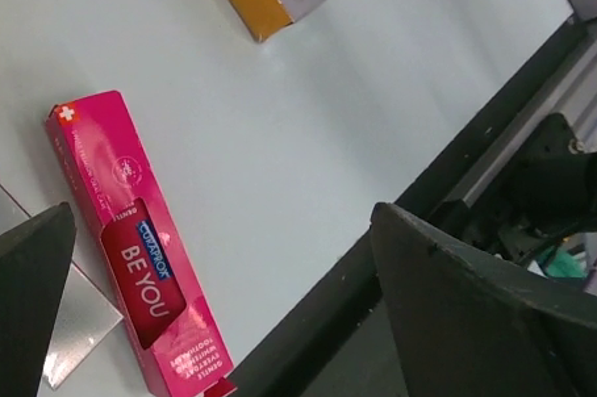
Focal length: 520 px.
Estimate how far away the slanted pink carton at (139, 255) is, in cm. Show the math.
Physical size ≈ 3.9 cm
Opposite edges: (109, 268), (179, 239)
Apparent size = √((179 − 109)² + (268 − 239)²) = 76 px
Depth = focal length × physical size / apparent size = 520 × 3.9 / 76 = 26.7 cm
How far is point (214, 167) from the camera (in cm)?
31.9
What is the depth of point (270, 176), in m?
0.336
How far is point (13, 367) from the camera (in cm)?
10.8
